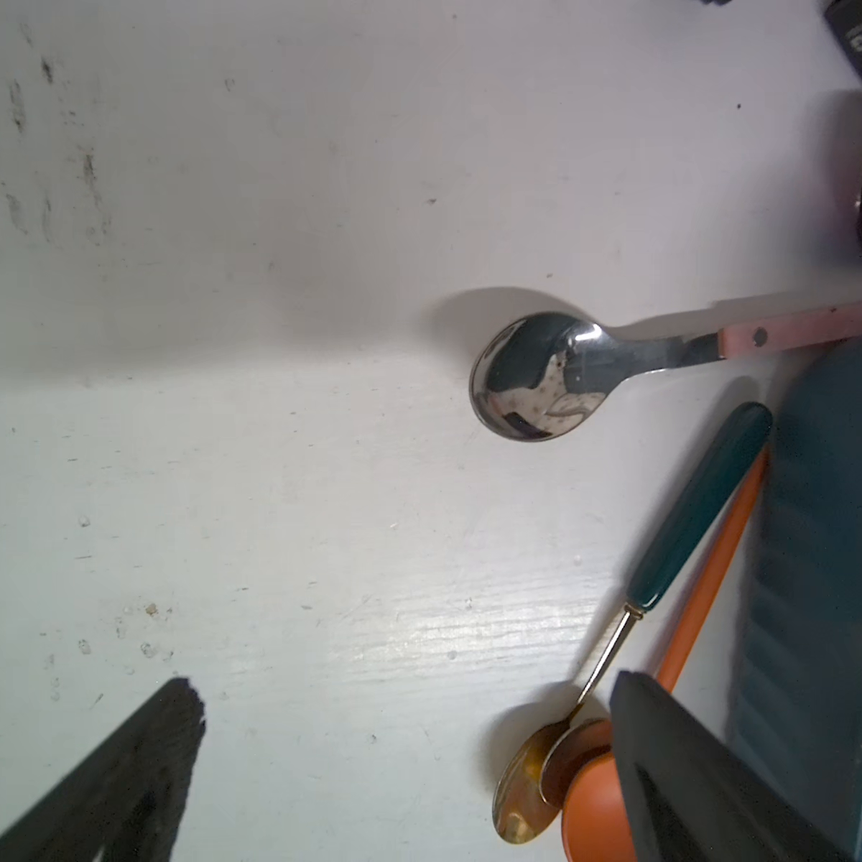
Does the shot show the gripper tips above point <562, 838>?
Yes.
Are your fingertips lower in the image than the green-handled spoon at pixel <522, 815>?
No.
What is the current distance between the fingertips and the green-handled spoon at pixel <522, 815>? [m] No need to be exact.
It measures 0.15 metres.
